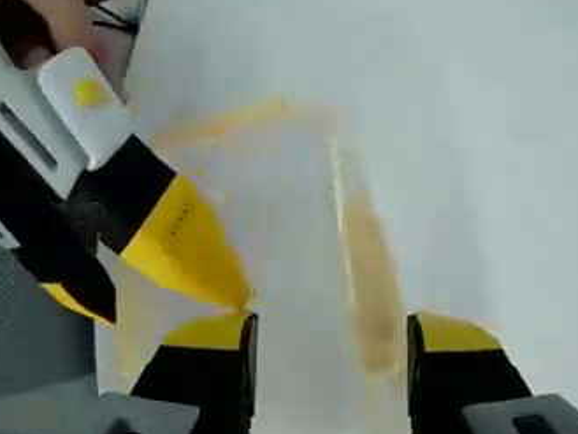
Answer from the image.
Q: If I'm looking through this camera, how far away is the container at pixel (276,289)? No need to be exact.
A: The camera is 0.22 metres from the container at pixel (276,289).
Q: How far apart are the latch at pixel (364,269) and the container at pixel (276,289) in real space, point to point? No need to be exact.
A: Close to 0.05 metres.
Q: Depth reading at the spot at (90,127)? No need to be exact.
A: The depth is 0.08 metres.
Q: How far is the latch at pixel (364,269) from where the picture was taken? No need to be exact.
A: Looks like 0.21 metres.
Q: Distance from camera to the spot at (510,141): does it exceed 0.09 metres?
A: Yes.
